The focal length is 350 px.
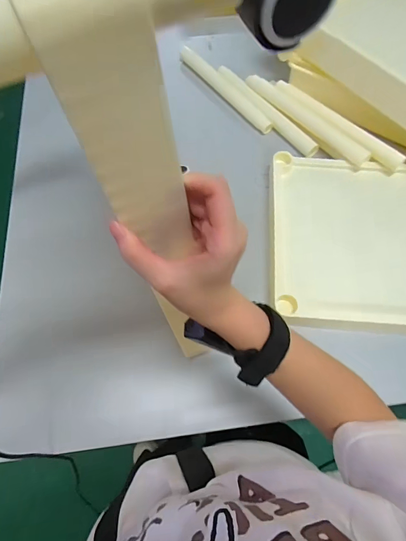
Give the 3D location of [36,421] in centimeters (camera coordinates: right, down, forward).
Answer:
(-24.6, 22.2, 51.3)

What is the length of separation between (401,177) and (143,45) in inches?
27.07

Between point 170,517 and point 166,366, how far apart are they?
0.347 m

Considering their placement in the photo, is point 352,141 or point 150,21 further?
point 352,141

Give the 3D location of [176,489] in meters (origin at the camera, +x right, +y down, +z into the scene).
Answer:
(-0.026, 0.214, 0.340)

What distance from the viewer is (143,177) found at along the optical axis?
188mm

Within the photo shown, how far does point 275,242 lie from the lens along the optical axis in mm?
596

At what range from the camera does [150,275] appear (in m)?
0.218

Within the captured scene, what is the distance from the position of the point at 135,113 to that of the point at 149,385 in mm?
502

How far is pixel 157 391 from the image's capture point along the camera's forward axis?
57.3 centimetres

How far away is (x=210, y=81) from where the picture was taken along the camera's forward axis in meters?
0.798

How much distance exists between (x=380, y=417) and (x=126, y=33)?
13.44 inches

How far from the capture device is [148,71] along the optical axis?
0.143m

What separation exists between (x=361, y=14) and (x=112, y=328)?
908mm

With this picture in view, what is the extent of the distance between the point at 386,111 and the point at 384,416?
567mm

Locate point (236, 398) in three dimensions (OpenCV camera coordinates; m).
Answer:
(0.052, 0.199, 0.542)

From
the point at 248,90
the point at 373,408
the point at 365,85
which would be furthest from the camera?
the point at 248,90

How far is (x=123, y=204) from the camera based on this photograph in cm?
20.0

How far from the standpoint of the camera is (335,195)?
689 millimetres

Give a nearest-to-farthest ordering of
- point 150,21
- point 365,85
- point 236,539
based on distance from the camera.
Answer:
point 150,21 → point 236,539 → point 365,85

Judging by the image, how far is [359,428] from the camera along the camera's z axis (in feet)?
0.933

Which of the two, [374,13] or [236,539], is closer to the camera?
[236,539]

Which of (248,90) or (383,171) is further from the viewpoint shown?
(248,90)
